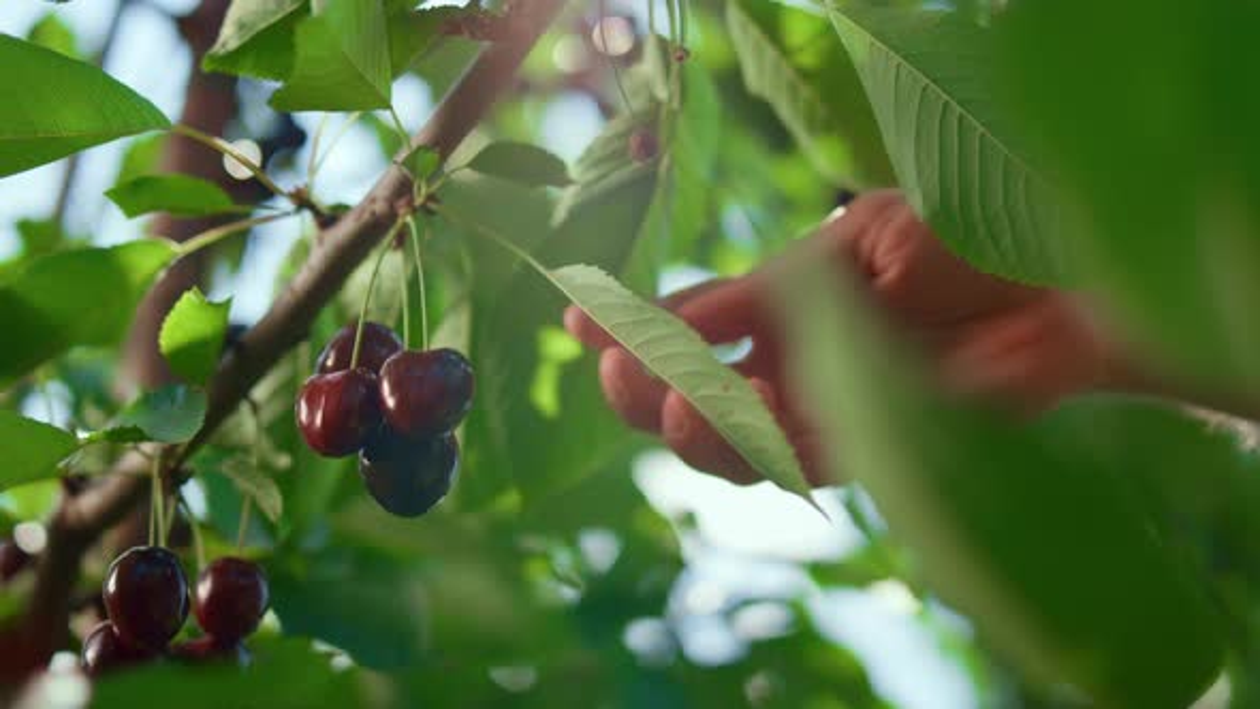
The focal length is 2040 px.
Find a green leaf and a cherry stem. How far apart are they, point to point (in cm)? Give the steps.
Green leaf: pixel (686, 370), depth ≈ 44.5 cm
Cherry stem: pixel (370, 291), depth ≈ 52.9 cm
Gap in the image plane ≈ 8.2 cm
Depth gap = 52.9 − 44.5 = 8.4 cm
Distance = √(gap in the image plane² + depth gap²) = √(8.2² + 8.4²) = 11.7 cm
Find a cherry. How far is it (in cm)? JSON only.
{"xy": [146, 596], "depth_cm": 48.8}
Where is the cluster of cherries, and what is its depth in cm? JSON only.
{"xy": [389, 415], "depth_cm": 50.0}
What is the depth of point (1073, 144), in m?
0.23
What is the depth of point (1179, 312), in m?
0.23
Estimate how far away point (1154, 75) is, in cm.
22.6
